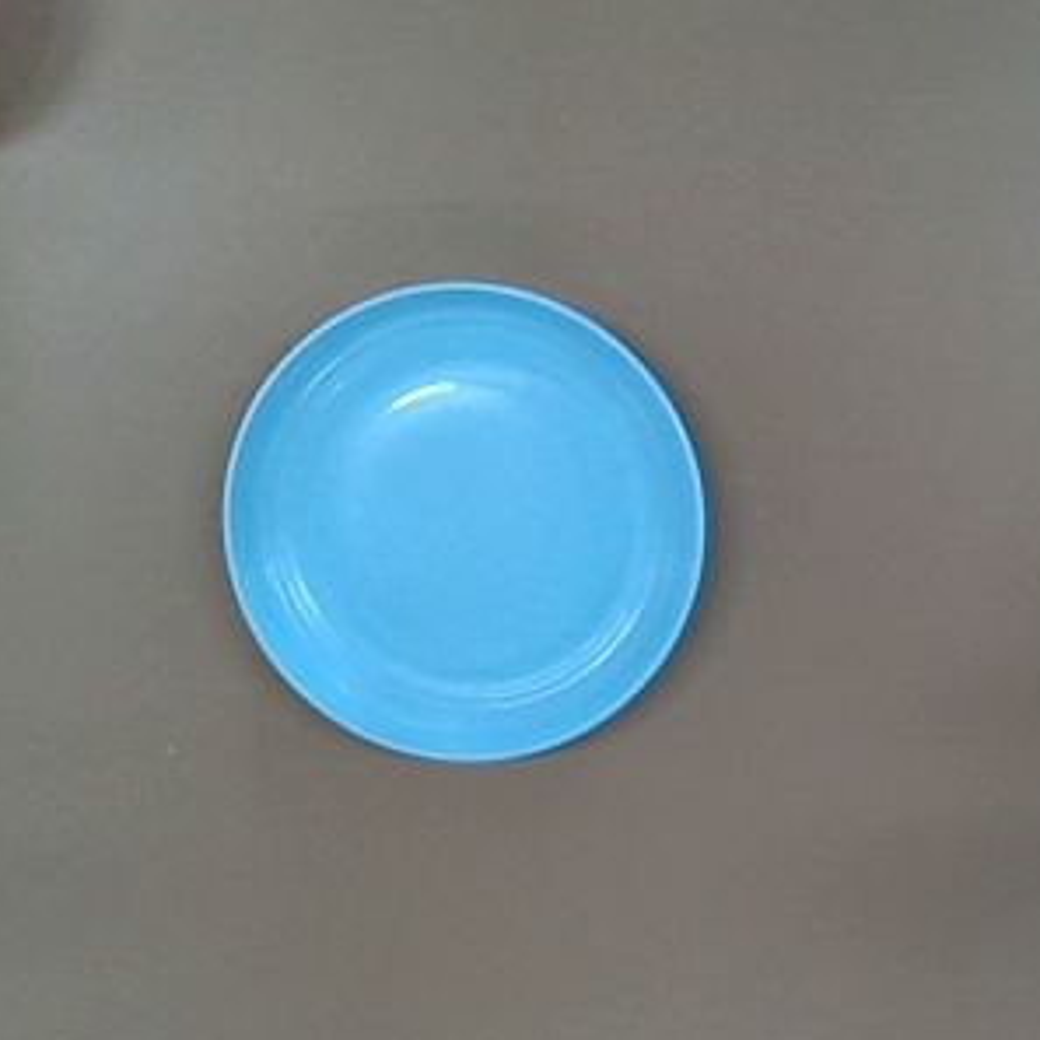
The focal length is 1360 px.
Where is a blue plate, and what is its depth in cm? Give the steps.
Pixel: (460, 484)
Edges: (225, 521), (702, 521)
Span in pixels = 702 − 225 = 477 px
True span ≈ 19.9 cm
Distance = focal length × true span ÷ span in pixels = 1360 × 19.9 ÷ 477 = 56.7 cm
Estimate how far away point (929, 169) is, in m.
0.556
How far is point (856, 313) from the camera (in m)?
0.566
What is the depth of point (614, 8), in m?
0.545
